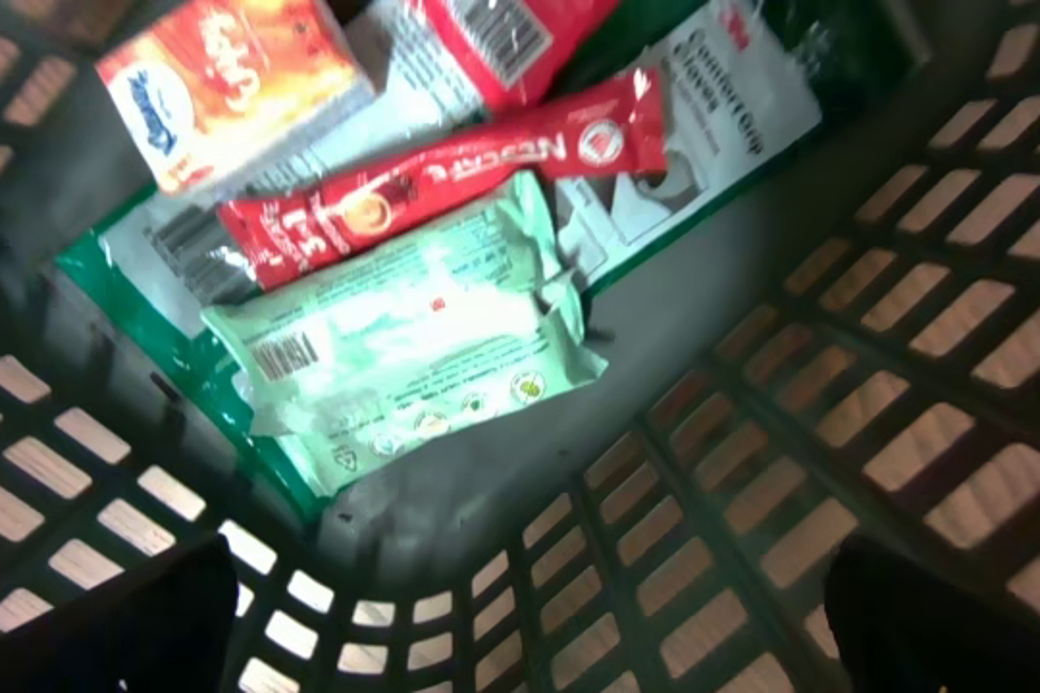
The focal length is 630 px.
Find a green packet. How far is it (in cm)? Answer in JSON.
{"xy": [416, 339], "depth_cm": 22.2}
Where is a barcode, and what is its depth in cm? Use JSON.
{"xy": [284, 355], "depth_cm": 22.3}
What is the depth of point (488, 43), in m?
0.200
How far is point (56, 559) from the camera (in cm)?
19.2
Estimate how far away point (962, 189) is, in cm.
20.1
